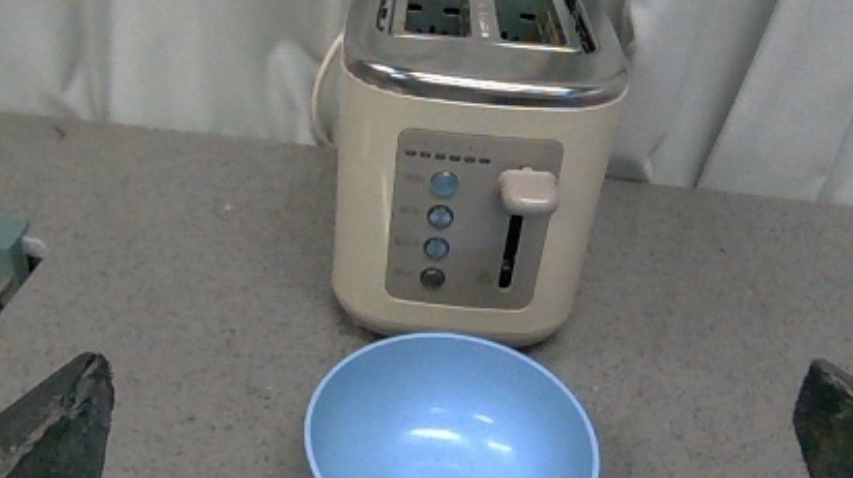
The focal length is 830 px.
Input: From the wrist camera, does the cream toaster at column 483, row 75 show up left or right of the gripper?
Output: Right.
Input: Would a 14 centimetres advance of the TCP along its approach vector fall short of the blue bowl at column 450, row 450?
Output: Yes.
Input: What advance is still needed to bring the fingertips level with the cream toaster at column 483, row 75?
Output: Approximately 31.1 centimetres.
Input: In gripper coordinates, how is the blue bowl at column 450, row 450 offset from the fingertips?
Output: 3.2 centimetres right, then 24.7 centimetres down, then 23.9 centimetres forward.
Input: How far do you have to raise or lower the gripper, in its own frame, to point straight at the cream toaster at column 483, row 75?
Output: 6.9 centimetres down.
